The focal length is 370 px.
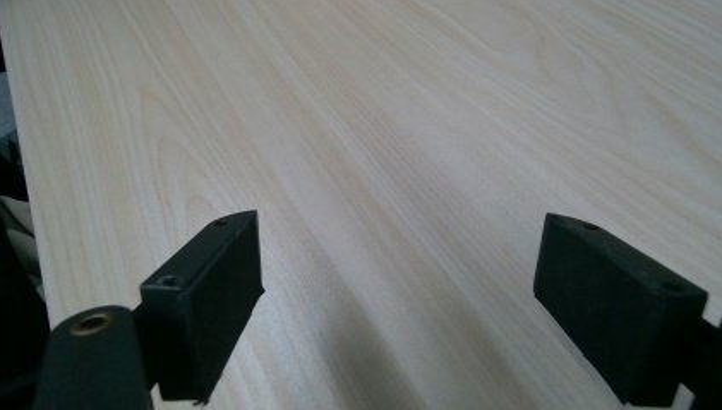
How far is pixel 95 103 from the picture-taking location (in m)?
0.204

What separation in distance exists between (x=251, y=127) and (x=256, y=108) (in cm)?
1.2

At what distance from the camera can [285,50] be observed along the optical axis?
0.203 meters

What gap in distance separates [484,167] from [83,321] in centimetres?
13.6

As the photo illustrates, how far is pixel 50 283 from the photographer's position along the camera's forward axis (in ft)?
0.503

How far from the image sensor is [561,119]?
158 millimetres

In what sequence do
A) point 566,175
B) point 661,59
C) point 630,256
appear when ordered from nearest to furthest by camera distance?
point 630,256, point 566,175, point 661,59

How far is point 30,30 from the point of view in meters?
0.248

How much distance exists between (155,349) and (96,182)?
0.482 feet

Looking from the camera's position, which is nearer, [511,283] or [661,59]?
[511,283]

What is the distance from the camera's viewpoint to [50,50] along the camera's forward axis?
0.769 feet

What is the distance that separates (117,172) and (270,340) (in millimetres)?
116

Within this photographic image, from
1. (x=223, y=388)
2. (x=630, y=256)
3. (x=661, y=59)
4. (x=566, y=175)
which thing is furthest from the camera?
(x=661, y=59)

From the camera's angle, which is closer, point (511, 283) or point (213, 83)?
point (511, 283)

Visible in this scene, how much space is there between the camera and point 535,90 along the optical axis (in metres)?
0.167

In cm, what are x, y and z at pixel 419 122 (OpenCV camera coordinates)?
(2.6, -3.7, 16.7)

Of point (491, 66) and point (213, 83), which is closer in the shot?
point (491, 66)

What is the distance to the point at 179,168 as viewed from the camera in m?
0.173

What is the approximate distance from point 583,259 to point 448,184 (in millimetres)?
75

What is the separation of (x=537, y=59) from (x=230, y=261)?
16.9cm

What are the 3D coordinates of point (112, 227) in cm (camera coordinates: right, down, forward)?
(-10.9, 1.0, 16.2)

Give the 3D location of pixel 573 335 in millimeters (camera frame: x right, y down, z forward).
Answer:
(47, 29, 82)

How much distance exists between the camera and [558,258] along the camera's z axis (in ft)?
0.283
